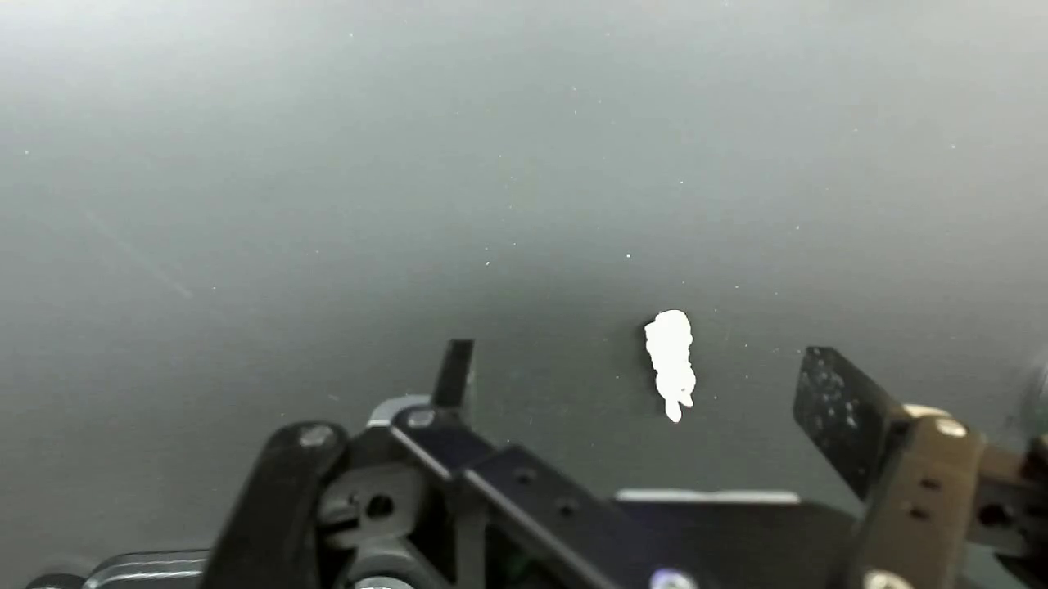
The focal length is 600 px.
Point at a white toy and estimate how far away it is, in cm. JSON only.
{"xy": [672, 360], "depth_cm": 51.9}
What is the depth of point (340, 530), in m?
0.113
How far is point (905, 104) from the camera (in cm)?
48.1
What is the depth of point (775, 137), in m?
0.487
